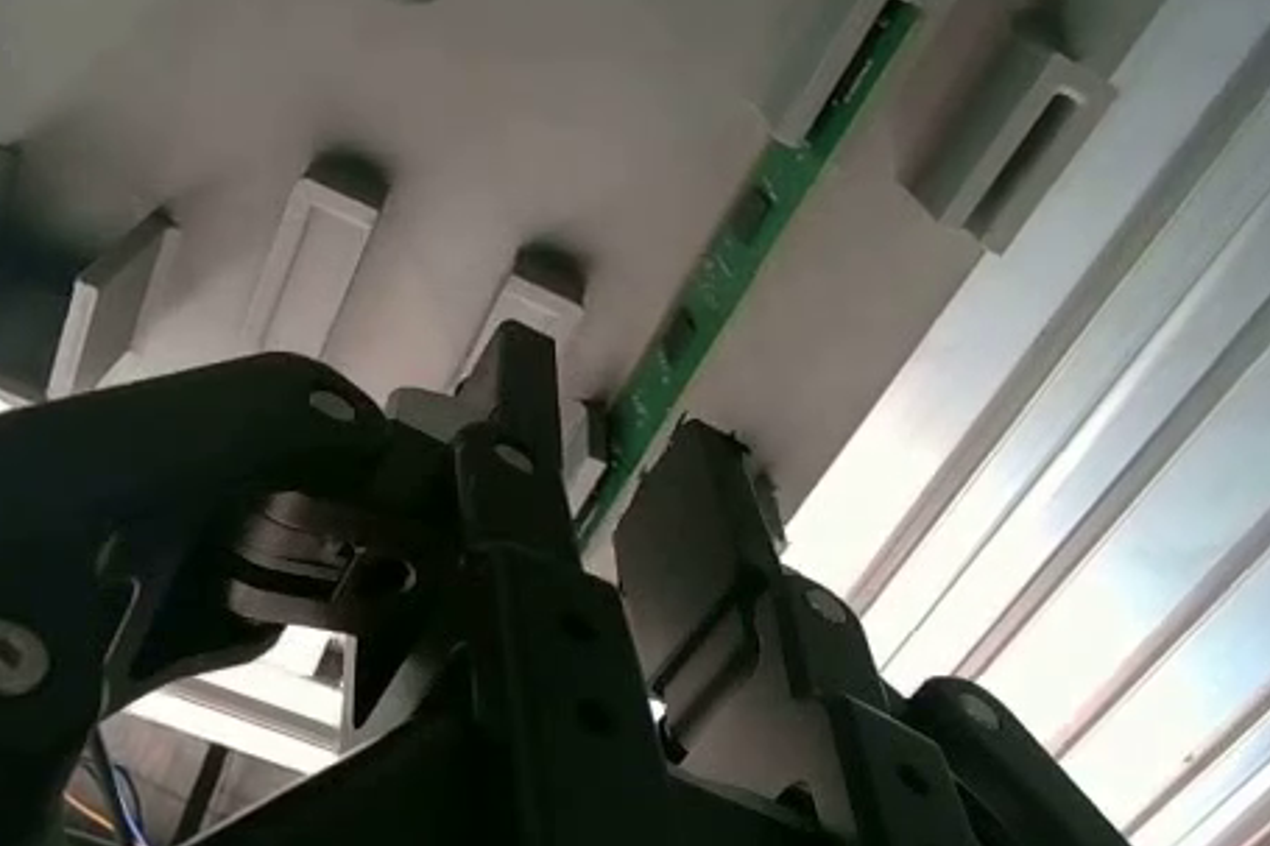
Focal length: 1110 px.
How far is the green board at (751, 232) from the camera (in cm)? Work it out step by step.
True size ≈ 11.2 cm
Edges: (594, 490), (892, 4)
Size in pixels = √((892 - 594)² + (490 - 4)²) = 570 px
Depth = focal length · true size / size in pixels = 1110 · 11.2 / 570 = 21.8 cm
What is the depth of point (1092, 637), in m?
0.296
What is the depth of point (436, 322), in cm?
24.8
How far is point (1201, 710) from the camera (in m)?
0.308
